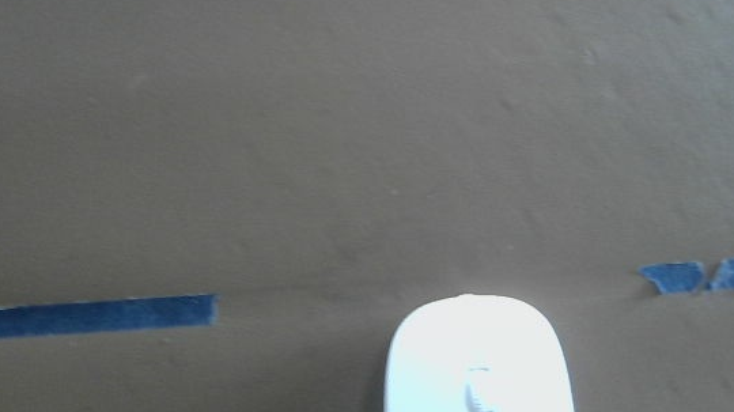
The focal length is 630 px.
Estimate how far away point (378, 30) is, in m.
0.22
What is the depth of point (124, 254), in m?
0.21
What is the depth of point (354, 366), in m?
0.21
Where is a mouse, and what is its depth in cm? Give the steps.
Location: (476, 362)
Edge pixels: (386, 365), (566, 365)
Span in pixels = 566 − 386 = 180 px
Actual span ≈ 5.6 cm
Distance = focal length × actual span / span in pixels = 630 × 5.6 / 180 = 19.6 cm
